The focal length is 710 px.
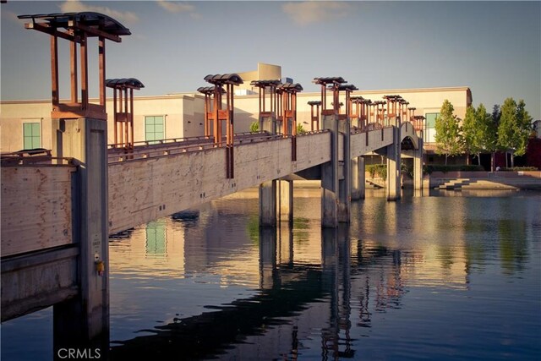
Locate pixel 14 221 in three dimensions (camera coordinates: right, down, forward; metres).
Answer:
(-6.36, 1.03, 17.62)

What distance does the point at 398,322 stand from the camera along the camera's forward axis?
23.3m

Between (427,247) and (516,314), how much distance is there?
15855 millimetres

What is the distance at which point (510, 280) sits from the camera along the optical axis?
30.4 m

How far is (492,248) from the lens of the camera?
39406 mm

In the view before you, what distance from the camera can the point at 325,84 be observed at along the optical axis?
163ft

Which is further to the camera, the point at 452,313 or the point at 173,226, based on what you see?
the point at 173,226

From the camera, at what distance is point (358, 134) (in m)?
60.5

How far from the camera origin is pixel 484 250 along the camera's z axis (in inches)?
1527

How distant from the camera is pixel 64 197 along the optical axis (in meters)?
19.5

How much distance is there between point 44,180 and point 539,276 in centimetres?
2214

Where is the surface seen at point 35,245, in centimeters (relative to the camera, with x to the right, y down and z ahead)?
(-609, 168, 1834)

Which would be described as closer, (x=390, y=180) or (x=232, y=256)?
(x=232, y=256)

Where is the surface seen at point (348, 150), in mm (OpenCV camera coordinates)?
(5800, -2257, 52594)

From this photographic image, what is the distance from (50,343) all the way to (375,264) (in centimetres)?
1856

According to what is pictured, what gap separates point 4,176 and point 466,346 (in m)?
13.5

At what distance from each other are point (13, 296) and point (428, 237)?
1231 inches

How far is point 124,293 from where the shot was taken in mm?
27953

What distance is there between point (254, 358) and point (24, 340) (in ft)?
23.0

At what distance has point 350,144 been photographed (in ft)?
180

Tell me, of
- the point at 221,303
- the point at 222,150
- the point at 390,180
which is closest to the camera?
the point at 221,303

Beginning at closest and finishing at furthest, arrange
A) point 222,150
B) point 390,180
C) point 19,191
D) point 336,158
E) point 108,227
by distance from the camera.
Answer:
1. point 19,191
2. point 108,227
3. point 222,150
4. point 336,158
5. point 390,180

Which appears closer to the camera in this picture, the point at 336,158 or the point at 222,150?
the point at 222,150
